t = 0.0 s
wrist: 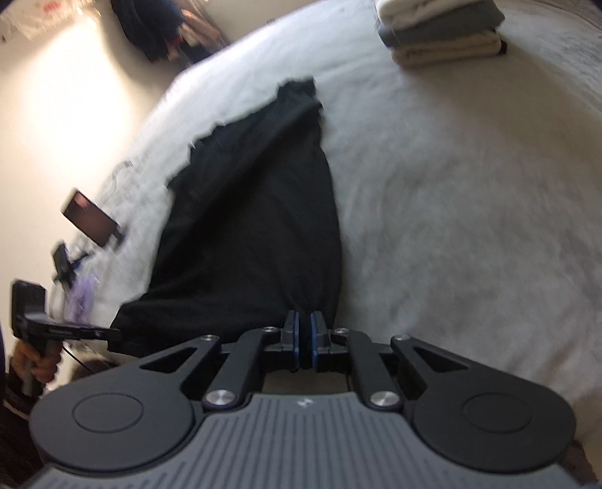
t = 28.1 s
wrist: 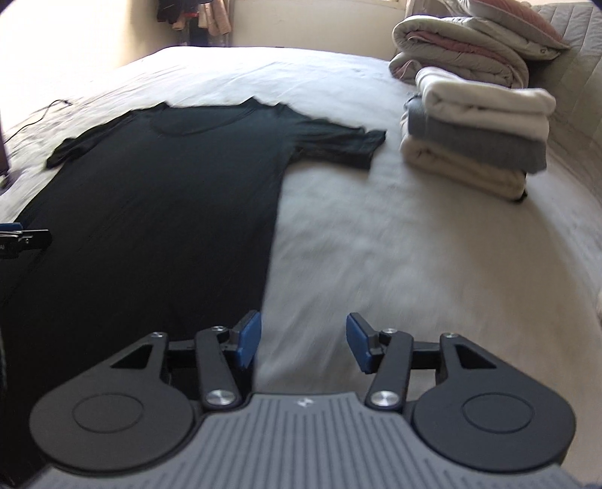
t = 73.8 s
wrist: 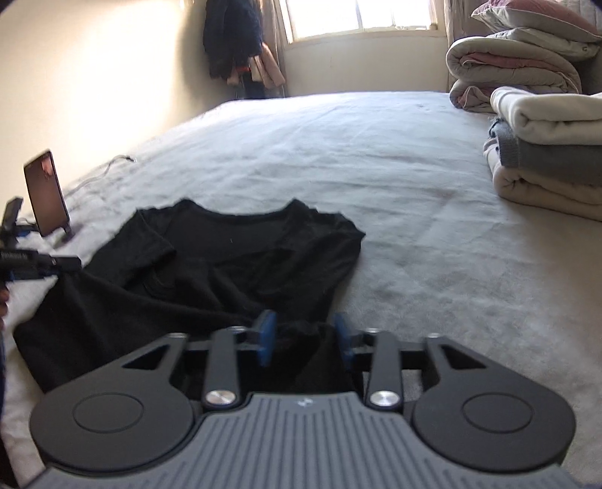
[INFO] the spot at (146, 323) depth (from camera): 0.170 m.
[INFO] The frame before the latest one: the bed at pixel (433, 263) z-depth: 0.221 m.
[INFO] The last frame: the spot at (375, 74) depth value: 2.061 m.
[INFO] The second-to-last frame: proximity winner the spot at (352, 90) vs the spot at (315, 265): The spot at (315, 265).
